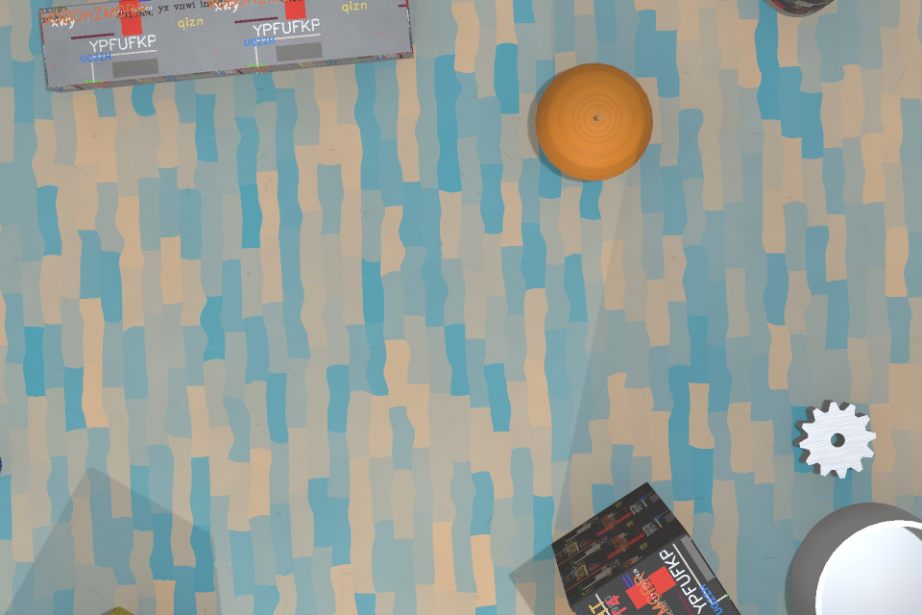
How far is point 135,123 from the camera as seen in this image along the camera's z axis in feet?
3.719

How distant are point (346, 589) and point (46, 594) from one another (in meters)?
0.164

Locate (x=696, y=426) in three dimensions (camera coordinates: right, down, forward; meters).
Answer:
(0.128, 0.065, 1.136)

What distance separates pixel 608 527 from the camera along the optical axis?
42.21 inches

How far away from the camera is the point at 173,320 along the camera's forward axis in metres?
1.136

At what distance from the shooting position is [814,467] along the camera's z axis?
113.5 cm

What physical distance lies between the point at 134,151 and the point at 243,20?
0.099 meters

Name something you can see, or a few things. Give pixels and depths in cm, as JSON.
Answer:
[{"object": "box", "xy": [214, 38], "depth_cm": 109.6}]

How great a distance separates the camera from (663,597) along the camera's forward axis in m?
0.933

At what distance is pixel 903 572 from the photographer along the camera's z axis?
3.719 ft

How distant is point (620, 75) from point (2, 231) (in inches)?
13.61

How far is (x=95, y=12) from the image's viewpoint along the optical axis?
1096mm

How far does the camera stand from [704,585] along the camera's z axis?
933 mm

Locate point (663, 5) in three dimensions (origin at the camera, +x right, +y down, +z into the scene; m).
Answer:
(0.110, -0.164, 1.131)

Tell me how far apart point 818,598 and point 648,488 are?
0.357ft
